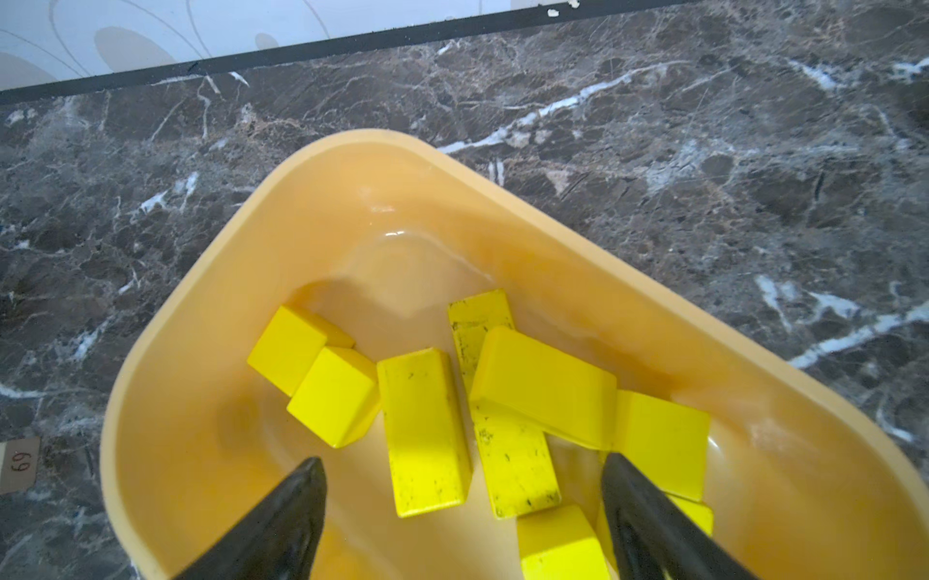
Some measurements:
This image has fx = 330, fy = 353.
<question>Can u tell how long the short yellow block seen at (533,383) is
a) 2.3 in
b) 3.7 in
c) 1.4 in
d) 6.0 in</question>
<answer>a) 2.3 in</answer>
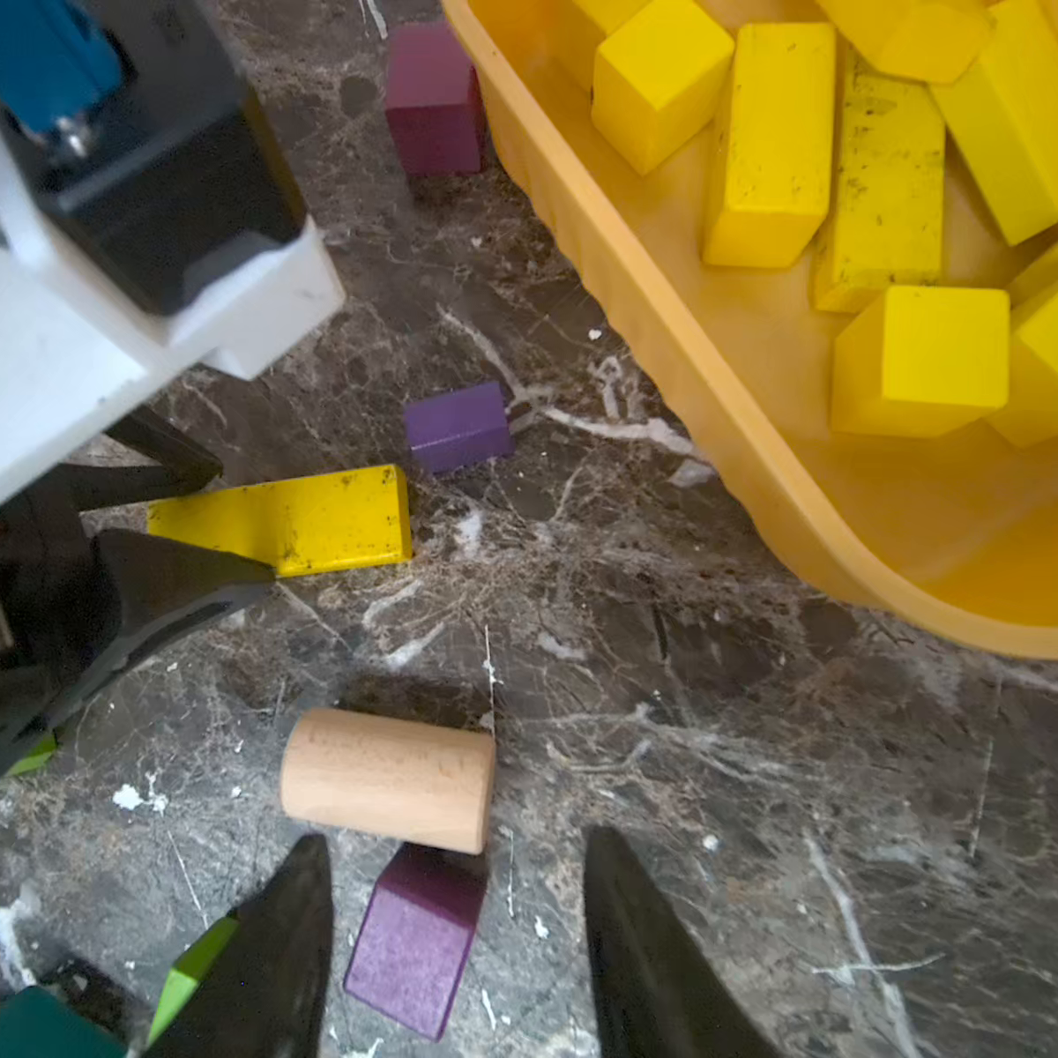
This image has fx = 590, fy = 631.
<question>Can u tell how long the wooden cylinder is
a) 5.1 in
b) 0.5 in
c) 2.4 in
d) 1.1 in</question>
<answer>c) 2.4 in</answer>
